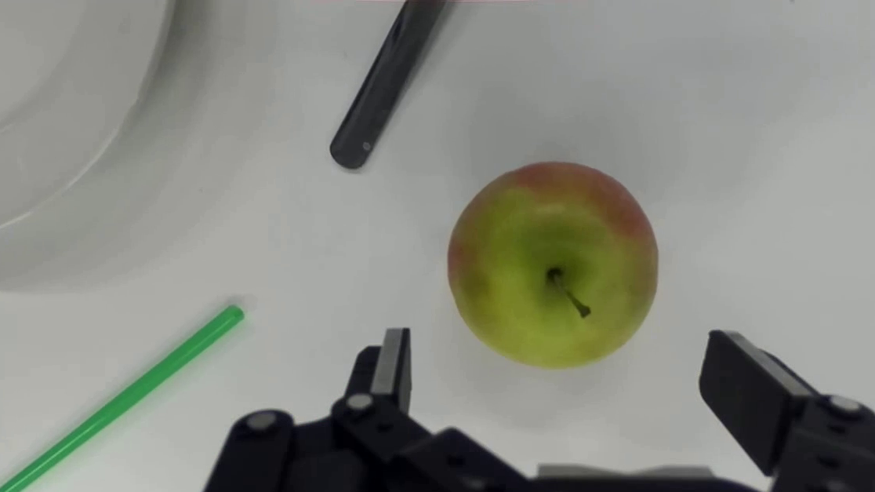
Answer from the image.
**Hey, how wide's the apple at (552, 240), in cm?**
6.4 centimetres.

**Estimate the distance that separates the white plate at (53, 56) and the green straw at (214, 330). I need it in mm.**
126 millimetres.

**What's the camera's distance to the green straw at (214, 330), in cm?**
23.4 centimetres.

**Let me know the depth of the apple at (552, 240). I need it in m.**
0.156 metres.

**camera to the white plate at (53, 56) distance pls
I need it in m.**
0.215 metres.

